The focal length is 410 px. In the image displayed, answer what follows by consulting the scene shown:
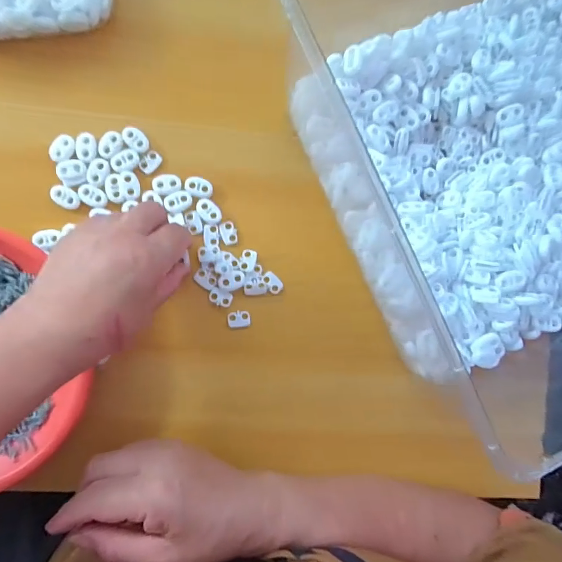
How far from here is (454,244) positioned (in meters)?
0.327

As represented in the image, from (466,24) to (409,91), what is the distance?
7.3 cm

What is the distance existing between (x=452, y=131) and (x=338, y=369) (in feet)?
0.727

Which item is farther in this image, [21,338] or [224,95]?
[224,95]

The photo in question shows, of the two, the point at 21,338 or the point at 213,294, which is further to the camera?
the point at 213,294

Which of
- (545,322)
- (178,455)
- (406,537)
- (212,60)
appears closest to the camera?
(178,455)

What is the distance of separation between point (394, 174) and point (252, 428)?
23.2 cm

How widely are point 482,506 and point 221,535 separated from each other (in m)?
0.221

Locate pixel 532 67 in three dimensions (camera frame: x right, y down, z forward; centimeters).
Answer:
(20.5, -17.4, 34.1)

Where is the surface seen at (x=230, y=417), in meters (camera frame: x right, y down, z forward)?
(-0.041, 0.112, 0.336)

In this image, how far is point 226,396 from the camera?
0.339 metres

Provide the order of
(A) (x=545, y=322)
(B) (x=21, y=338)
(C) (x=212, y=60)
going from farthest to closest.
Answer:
(C) (x=212, y=60) → (A) (x=545, y=322) → (B) (x=21, y=338)

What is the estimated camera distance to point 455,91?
337mm

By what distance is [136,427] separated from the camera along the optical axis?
1.059 ft

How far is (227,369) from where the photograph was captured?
0.343 m

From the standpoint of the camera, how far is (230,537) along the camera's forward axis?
0.254 m

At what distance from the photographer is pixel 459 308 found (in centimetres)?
31.2

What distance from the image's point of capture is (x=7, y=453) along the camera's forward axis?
0.298 m

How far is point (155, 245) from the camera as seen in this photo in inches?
10.19

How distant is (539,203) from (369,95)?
0.539ft

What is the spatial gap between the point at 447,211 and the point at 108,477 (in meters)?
0.308

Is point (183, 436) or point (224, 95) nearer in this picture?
point (183, 436)

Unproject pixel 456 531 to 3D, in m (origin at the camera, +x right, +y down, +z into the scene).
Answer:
(0.133, 0.190, 0.313)
